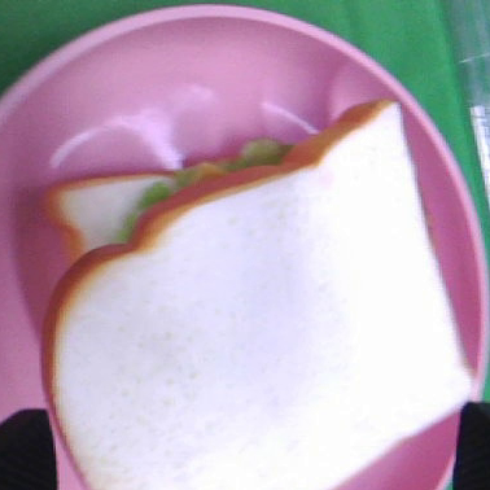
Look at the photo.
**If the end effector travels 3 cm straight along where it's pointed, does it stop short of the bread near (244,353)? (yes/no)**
Yes.

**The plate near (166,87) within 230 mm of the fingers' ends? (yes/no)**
Yes.

